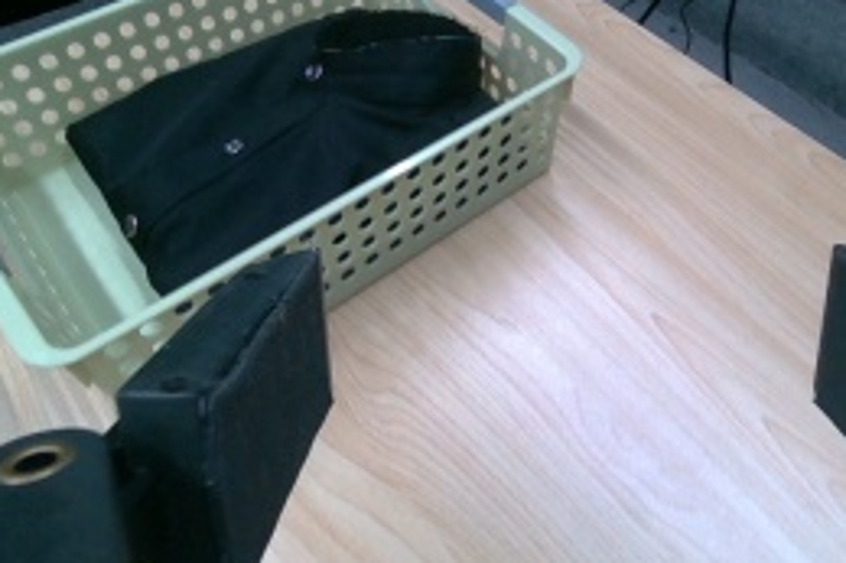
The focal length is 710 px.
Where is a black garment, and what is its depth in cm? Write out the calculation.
Position in the image: (245, 138)
Edge pixels: (115, 210), (457, 23)
Apparent span = sqrt((457 - 115)^2 + (210 - 23)^2) = 390 px
True span: about 22.7 cm
Distance from the camera = focal length * true span / apparent span = 710 * 22.7 / 390 = 41.3 cm
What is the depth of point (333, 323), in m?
0.373
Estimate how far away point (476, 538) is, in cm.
31.0
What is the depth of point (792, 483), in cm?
32.9
